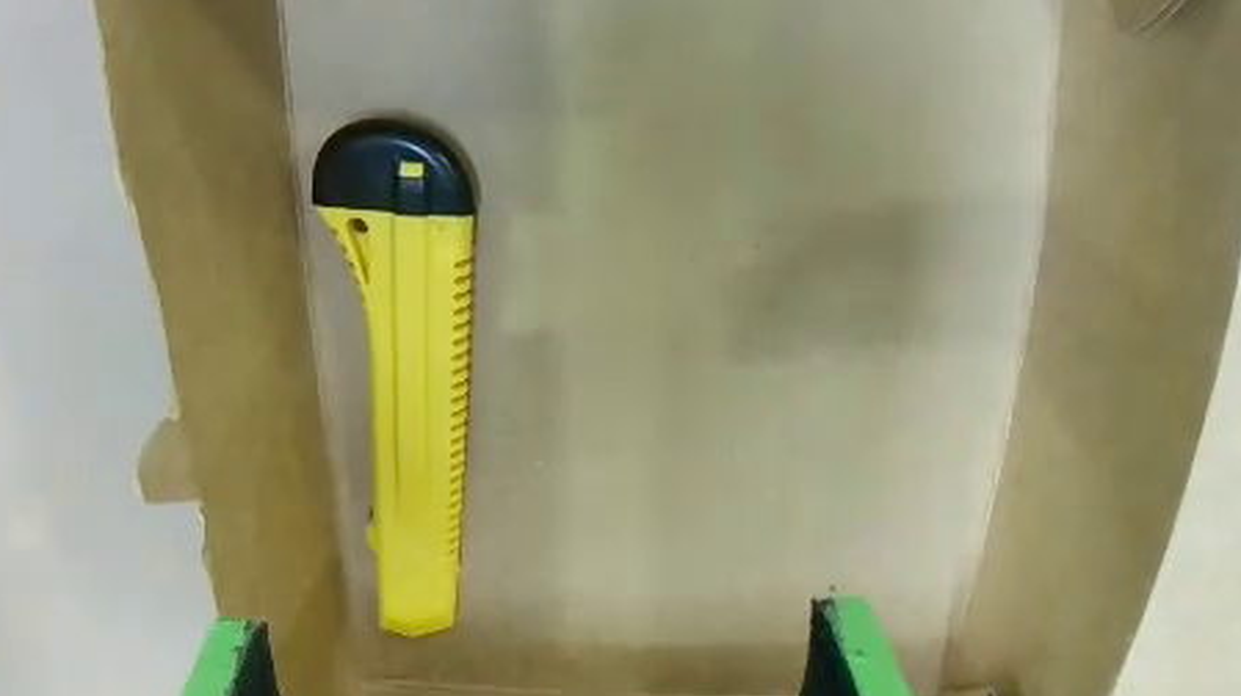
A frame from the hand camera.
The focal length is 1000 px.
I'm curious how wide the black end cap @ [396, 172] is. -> Approx. 0.8 inches.
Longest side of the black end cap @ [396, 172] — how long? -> Approx. 1.4 inches.
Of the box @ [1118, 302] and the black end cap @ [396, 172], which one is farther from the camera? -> The black end cap.
